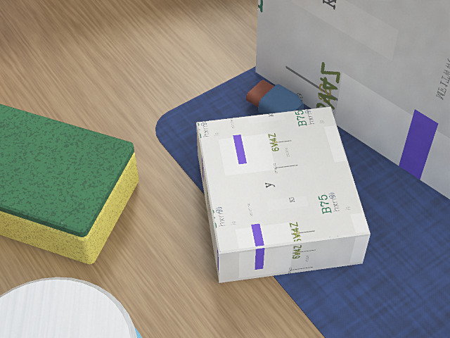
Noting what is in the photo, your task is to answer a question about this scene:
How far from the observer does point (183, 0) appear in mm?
490

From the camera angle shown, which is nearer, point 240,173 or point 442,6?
point 442,6

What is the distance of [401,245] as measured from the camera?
0.379 metres

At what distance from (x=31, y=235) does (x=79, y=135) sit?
5.4 centimetres

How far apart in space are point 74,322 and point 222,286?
13.1 centimetres

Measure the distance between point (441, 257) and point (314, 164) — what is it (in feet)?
0.249

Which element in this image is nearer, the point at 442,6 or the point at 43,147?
the point at 442,6

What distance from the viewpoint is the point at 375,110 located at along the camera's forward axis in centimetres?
39.4

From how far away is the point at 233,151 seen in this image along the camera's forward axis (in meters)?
0.379

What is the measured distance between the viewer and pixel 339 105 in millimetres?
413

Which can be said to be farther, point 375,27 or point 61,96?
point 61,96

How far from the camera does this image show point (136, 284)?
14.47 inches

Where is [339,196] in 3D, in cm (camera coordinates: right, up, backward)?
(5.4, -1.3, -36.3)

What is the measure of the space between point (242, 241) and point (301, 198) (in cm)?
3.6

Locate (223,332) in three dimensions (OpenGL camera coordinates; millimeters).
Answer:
(0, -74, -352)

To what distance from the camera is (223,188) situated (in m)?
0.366

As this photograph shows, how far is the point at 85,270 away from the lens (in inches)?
14.65
